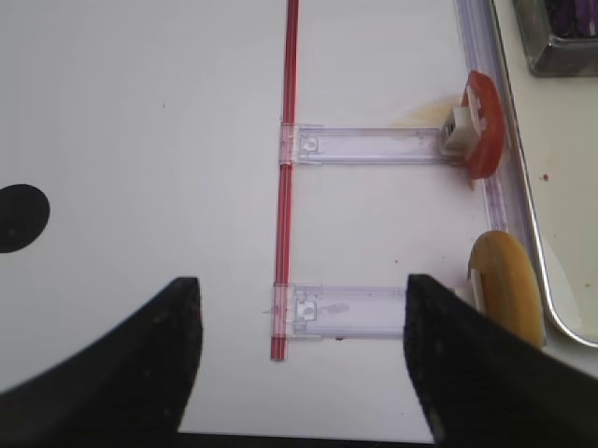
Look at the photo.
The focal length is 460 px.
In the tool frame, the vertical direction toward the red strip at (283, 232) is down.
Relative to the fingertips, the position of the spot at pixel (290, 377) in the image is lower.
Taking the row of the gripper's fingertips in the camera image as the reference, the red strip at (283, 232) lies above it.
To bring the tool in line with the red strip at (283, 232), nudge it left.
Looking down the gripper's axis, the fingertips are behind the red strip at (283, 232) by 22.5 centimeters.
